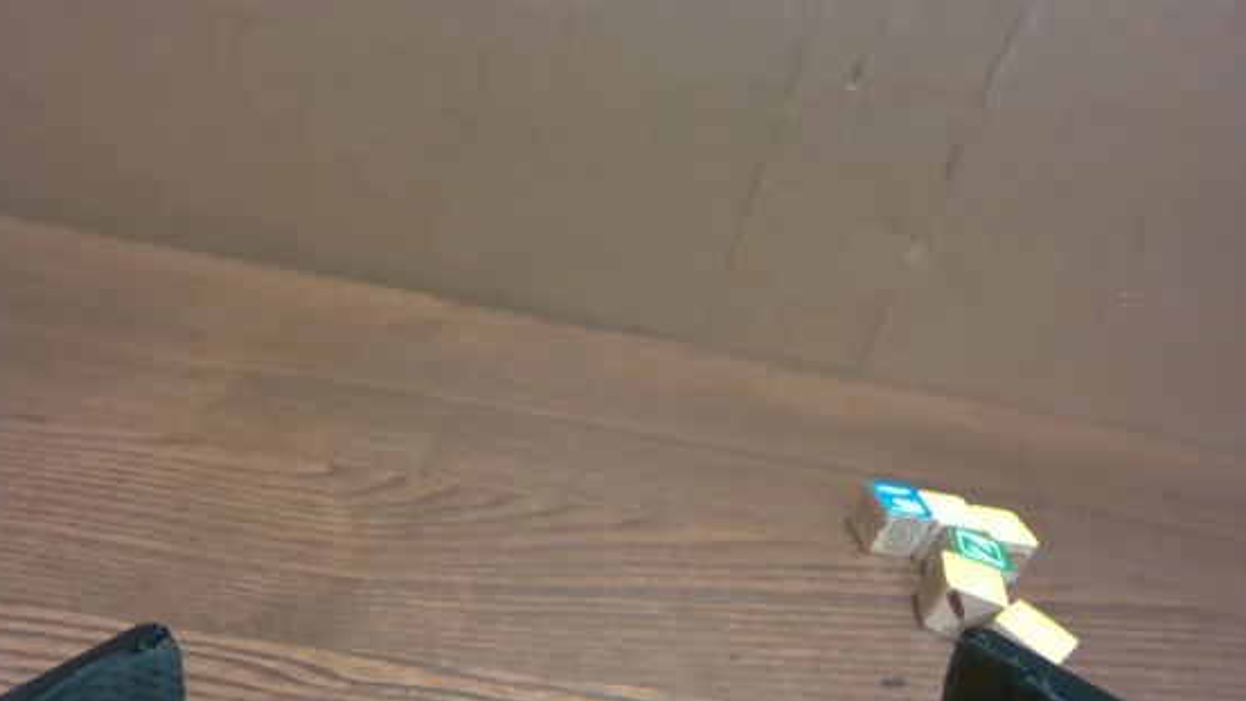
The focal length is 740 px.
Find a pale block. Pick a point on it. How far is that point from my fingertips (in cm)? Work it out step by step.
Where the fingertips would meet: at (545, 667), depth ~ 9.5 cm
Pale block: at (893, 519), depth ~ 41.1 cm
Forward = object depth - fingertip depth = 41.1 - 9.5 = 31.6 cm
Right of the fingertips ~ 19.3 cm
Down from the fingertips ~ 2.9 cm
Distance = sqrt(forward**2 + right**2 + down**2) = sqrt(31.6**2 + 19.3**2 + 2.9**2) = 37.1 cm
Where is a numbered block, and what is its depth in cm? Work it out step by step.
Location: (963, 598)
Opposite edges: (949, 634), (975, 562)
Span in pixels = sqrt((975 - 949)**2 + (634 - 562)**2) = 77 px
Physical span ~ 3.9 cm
Distance = focal length * physical span / span in pixels = 740 * 3.9 / 77 = 37.5 cm
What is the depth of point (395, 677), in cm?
28.6
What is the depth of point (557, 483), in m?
0.421
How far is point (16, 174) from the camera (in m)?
0.588
